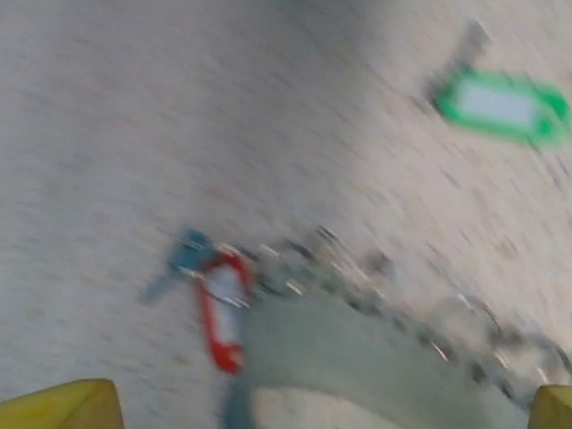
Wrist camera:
If the robot clears objects from left to right in the image, which does it pick first, the red-tagged key at column 223, row 310 or the green-tagged key at column 502, row 109? the red-tagged key
Splitting the image down the middle and listing items per half, on which half's list, right or left, does the green-tagged key at column 502, row 109 not appear? left
Is the gripper's left side, from the camera's view, the side facing the red-tagged key at column 223, row 310? yes
